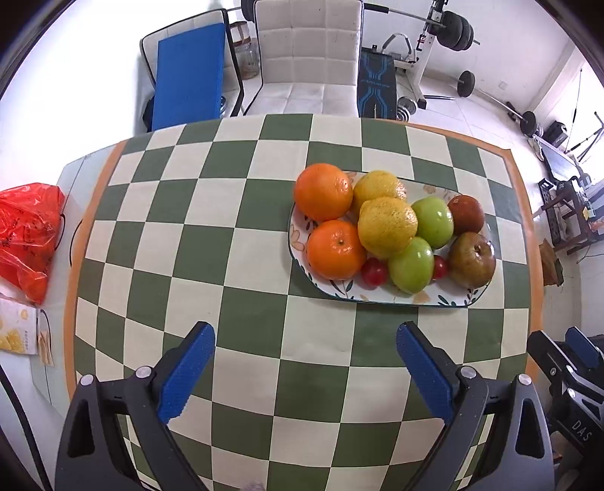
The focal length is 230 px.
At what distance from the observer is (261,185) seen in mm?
294

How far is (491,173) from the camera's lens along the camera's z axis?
29.5cm

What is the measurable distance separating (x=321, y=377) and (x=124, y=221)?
0.37m

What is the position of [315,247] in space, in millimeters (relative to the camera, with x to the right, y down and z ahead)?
(11, -9, 218)

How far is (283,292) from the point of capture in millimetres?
258

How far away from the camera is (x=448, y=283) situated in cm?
24.0

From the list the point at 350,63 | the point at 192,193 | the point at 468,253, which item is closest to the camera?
the point at 468,253

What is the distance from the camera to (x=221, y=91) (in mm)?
633

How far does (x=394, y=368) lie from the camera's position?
23.1 centimetres

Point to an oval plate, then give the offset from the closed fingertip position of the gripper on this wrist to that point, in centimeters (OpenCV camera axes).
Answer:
(446,300), offset (16.2, 1.5, 9.4)

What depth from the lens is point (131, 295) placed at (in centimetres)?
26.2

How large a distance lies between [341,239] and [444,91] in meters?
2.14

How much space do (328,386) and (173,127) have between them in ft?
1.61

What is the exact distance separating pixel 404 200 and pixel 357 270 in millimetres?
90

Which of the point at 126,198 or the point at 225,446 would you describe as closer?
the point at 225,446

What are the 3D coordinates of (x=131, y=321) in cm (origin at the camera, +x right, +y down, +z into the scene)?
(-24.4, 9.2, 25.2)

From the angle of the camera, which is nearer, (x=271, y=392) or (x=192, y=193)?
(x=271, y=392)

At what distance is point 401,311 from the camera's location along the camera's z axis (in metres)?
0.25

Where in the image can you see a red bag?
(26, 234)
